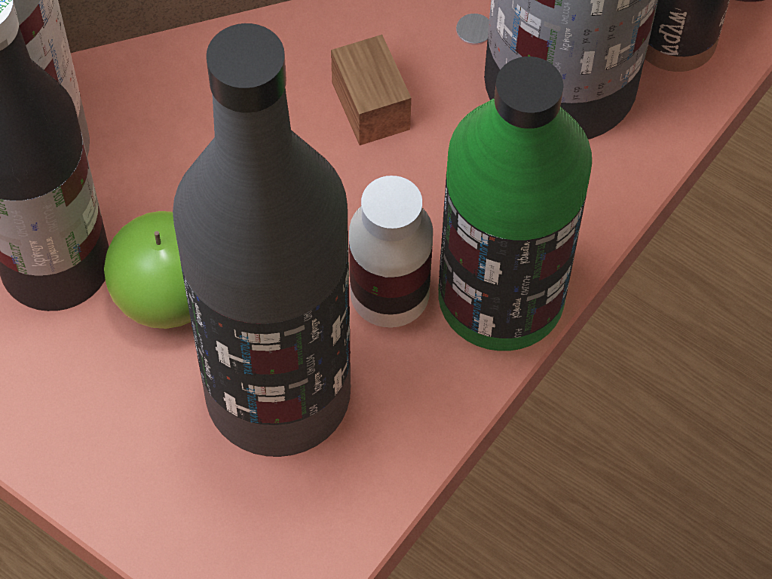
What depth does the camera see the coin seen at column 473, row 29 at? (in m) Round it. approx. 1.10 meters
What's the range from the camera to the bottle seen at column 390, row 253? (in m) Round it. approx. 0.95 meters
Give me the depth of the point at column 536, row 25. (in m) Round it. approx. 0.98 meters
What's the distance between the bottle seen at column 390, row 253 and the point at column 434, row 197? (in m) Round it. approx. 0.11 meters
Give me the depth of the point at column 552, row 408. (in m) Round it. approx. 1.86 meters
Which is nearest the camera out of the point at column 95, row 399 and the point at column 733, row 435? the point at column 95, row 399
Looking at this photo, what's the depth of the point at column 434, row 197? (in m) Round it. approx. 1.05 meters
Tell me the distance from the camera to the point at column 157, row 284. (in m) Round it. approx. 0.96 meters
